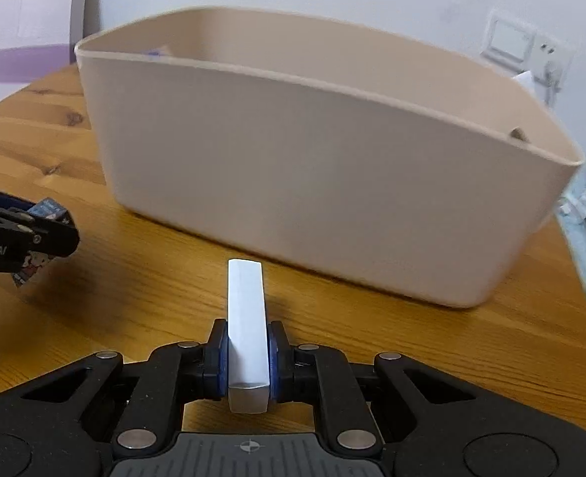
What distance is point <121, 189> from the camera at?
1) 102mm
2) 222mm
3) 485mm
2

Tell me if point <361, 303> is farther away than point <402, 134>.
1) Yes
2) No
1

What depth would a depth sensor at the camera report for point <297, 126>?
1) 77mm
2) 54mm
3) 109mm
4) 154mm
4

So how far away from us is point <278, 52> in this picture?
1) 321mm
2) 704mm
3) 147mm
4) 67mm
1

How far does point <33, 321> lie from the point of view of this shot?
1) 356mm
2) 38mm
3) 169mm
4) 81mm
3

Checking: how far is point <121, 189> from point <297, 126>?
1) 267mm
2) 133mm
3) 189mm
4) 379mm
2

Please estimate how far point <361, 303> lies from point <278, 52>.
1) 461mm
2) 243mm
2

